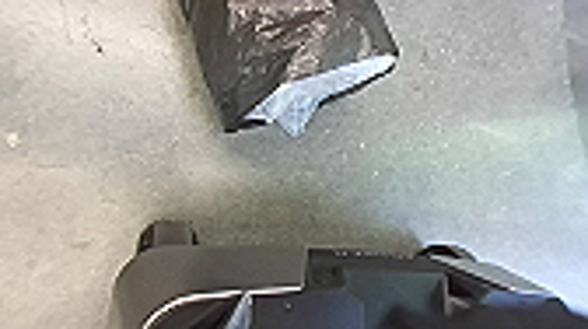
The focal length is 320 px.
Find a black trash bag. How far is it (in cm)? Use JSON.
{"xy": [292, 50], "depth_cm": 38.9}
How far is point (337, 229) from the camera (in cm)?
66.1
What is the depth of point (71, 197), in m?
0.48
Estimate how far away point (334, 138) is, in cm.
66.0
